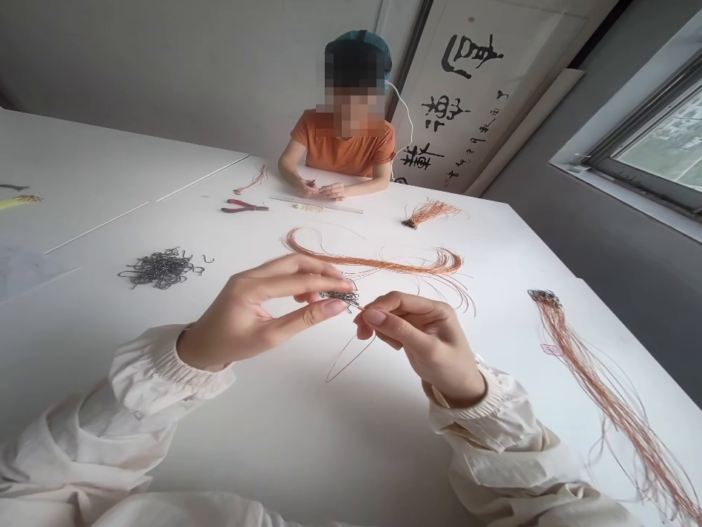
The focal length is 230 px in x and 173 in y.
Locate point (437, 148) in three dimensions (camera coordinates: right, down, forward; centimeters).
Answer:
(59.9, -105.5, 165.3)

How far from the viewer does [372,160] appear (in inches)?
35.74

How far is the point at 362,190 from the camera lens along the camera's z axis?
33.51 inches

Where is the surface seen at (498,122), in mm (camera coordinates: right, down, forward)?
(862, -1097, 1408)

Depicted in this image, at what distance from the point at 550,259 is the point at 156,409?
0.986 metres

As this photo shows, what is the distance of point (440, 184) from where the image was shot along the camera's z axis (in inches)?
73.08

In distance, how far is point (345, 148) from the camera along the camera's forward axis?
0.882 m

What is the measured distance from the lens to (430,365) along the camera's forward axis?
0.177 meters

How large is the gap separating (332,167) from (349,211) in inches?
14.80

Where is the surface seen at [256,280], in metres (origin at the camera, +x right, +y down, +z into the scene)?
(-0.066, 0.015, 0.159)

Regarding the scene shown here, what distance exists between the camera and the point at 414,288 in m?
0.524

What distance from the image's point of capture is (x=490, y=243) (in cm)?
75.8

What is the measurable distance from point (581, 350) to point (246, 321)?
662mm

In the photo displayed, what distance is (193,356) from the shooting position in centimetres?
16.0

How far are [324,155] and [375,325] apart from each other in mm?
973

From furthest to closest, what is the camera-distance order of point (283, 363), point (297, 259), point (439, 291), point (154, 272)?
point (439, 291) > point (154, 272) > point (283, 363) > point (297, 259)

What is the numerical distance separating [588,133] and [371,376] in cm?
161.2

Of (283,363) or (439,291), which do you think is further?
(439,291)

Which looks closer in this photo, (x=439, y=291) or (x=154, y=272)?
(x=154, y=272)

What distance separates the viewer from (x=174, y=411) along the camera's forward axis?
0.630ft

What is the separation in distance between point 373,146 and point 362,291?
75.1 centimetres

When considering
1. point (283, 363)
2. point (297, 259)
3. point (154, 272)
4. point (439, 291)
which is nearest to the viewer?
point (297, 259)
